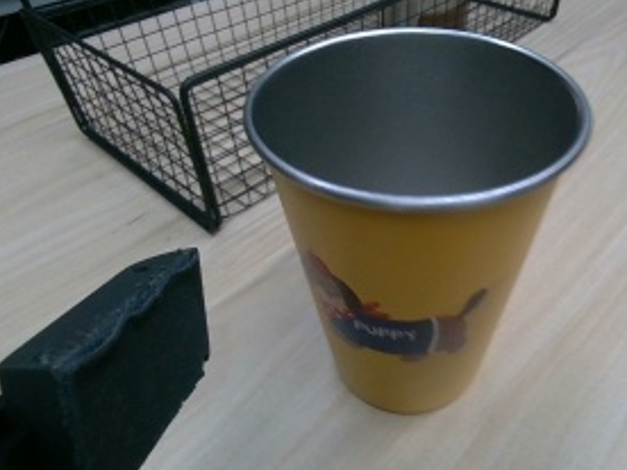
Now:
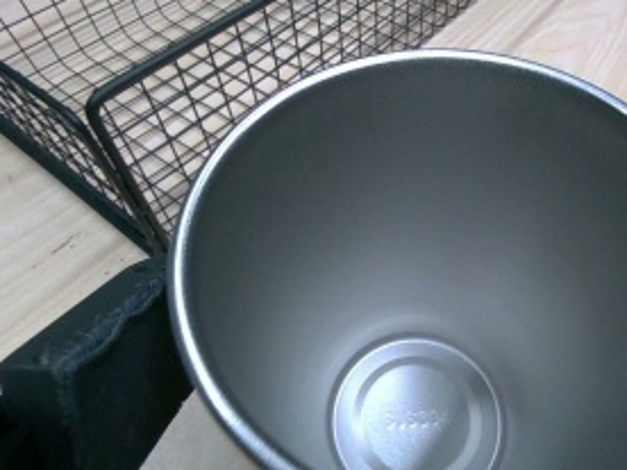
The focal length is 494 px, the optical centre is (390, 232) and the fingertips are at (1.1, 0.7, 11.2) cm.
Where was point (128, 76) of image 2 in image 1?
[222, 66]
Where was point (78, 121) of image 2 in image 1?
[171, 95]
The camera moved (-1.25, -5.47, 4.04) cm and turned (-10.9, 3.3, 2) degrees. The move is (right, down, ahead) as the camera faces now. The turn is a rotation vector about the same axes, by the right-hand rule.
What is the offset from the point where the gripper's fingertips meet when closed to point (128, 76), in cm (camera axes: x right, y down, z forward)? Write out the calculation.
Match in image 1: (222, 66)
Lens distortion: small
Without the rotation = (222, 66) rotated by (10.9, -3.3, -2) degrees = (165, -45)
Parallax in y = -45 - 76 = -121 px
Pixels from centre = -45 - 232 = -277 px
Depth = (focal length × move down - pixels from centre × move ahead) / parallax = (494 × (-5.47) - (-277) × 4.04) / (-121) = (-2702.18 - (-1119.08)) / (-121) = -1583.1 / (-121) = 13.1 cm
Right of the camera = (x - centre x) × depth / focal length = (128 - 390) × 13.1 / 494 = -6.9 cm
Down from the camera = (y - centre y) × depth / focal length = (76 - 232) × 13.1 / 494 = -4.1 cm
Offset = (right, down, depth) - fingertips = (-6.9, -4.1, 13.1) - (1.1, 0.7, 11.2) = (-8.0, -4.8, 1.9) cm
Between the fingers? no
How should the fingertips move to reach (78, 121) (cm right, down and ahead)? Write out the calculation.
Match in image 1: (171, 95)
Lens distortion: small
Without the rotation = (171, 95) rotated by (10.9, -3.3, -2) degrees = (111, -10)
Parallax in y = -10 - 121 = -131 px
Pixels from centre = -10 - 232 = -242 px
Depth = (focal length × move down - pixels from centre × move ahead) / parallax = (494 × (-5.47) - (-242) × 4.04) / (-131) = (-2702.18 - (-977.68)) / (-131) = -1724.5 / (-131) = 13.2 cm
Right of the camera = (x - centre x) × depth / focal length = (78 - 390) × 13.2 / 494 = -8.3 cm
Down from the camera = (y - centre y) × depth / focal length = (121 - 232) × 13.2 / 494 = -3.0 cm
Offset = (right, down, depth) - fingertips = (-8.3, -3.0, 13.2) - (1.1, 0.7, 11.2) = (-9.4, -3.7, 2.0) cm
Between the fingers? no
